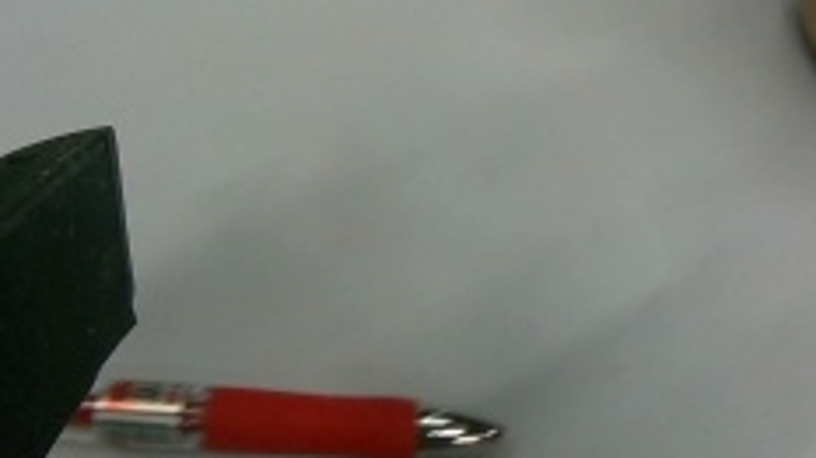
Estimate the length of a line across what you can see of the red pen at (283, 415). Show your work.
Real size ≈ 1.0 cm
Opposite edges: (282, 454), (285, 394)
Apparent size = √((285 − 282)² + (454 − 394)²) = 60 px
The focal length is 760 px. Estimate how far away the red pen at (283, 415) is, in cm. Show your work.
Distance from the camera = focal length × real size / apparent size = 760 × 1.0 / 60 = 12.7 cm
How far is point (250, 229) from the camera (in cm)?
16.5
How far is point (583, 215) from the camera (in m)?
0.170
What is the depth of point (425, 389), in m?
0.149
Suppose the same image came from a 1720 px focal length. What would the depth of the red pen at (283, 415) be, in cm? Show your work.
Distance from the camera = focal length × real size / apparent size = 1720 × 1.0 / 60 = 28.7 cm
